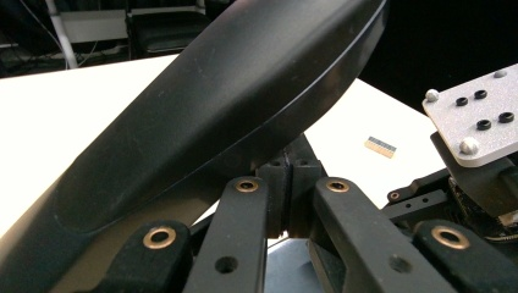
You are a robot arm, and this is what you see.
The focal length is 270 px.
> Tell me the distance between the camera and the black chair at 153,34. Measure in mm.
1077
